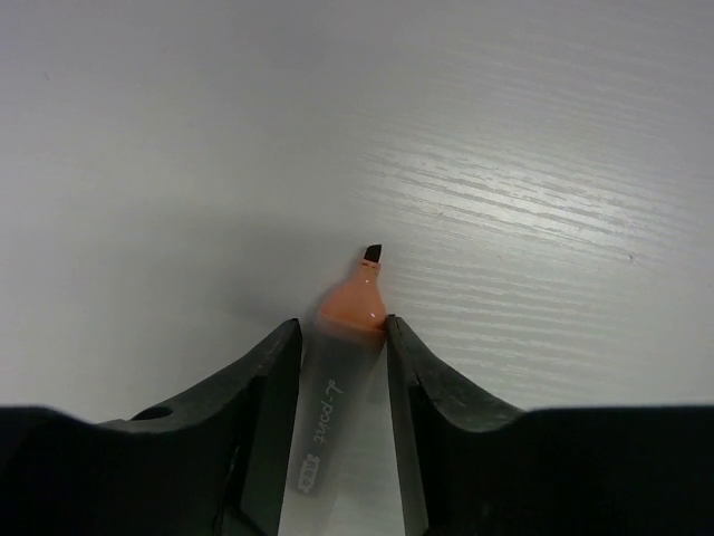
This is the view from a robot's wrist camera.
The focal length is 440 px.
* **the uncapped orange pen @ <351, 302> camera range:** 14.3 centimeters
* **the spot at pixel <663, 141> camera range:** 14.2 centimeters
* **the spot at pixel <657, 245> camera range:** 14.5 centimeters
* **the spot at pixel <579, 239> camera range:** 14.6 centimeters
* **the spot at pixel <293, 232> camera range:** 14.9 centimeters
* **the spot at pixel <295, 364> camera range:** 12.0 centimeters
